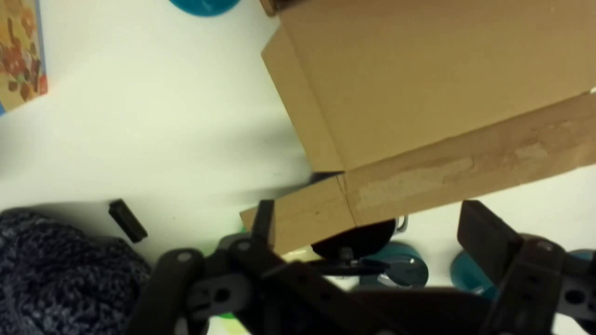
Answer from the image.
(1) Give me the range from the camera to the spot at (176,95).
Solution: ~0.421 m
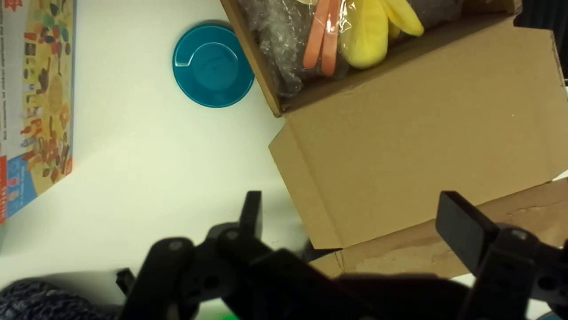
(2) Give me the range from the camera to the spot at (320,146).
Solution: ~0.331 m
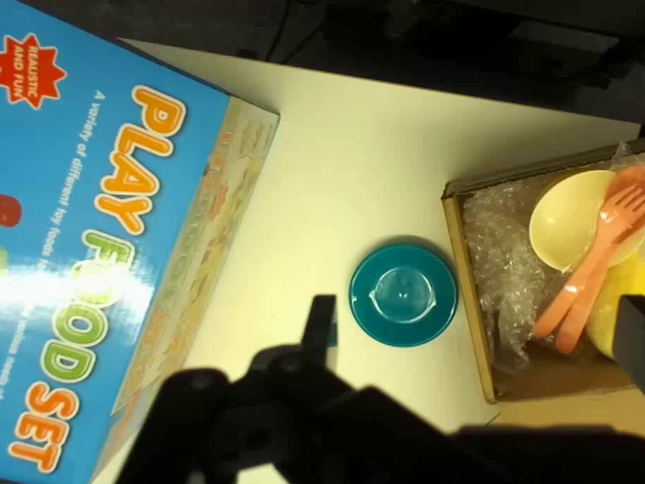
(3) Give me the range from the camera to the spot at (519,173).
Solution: ~0.372 m
